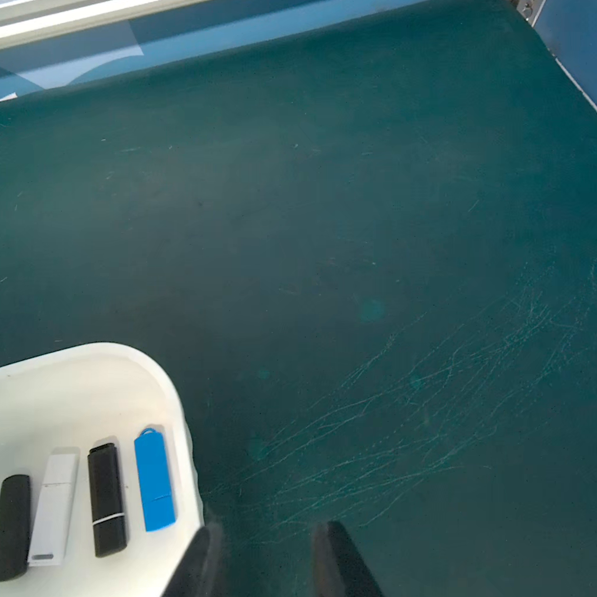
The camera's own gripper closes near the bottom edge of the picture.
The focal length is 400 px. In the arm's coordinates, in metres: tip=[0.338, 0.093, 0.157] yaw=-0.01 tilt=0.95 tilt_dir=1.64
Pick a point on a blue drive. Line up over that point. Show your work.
Blue drive: pixel (156, 490)
Where the gripper would land: (286, 557)
Error right in the picture ≈ -0.078 m
Error up in the picture ≈ 0.033 m
Picture right, in the arm's axes = (cos(yaw), sin(yaw)) = (cos(-0.01), sin(-0.01)) = (1.000, -0.010)
Picture up, in the arm's axes = (-sin(yaw), cos(yaw)) = (0.010, 1.000)
Move = error right × picture right + error up × picture up = -0.078 × (1.000, -0.010) + 0.033 × (0.010, 1.000) = (-0.078, 0.034) m
Target = tip + move = (0.338, 0.093) + (-0.078, 0.034) = (0.260, 0.127) m
Length of the move = √((-0.078)² + 0.034²) = 0.085 m
Lined up before moving (within 0.02 m)? 0.085 ≥ 0.02, so no
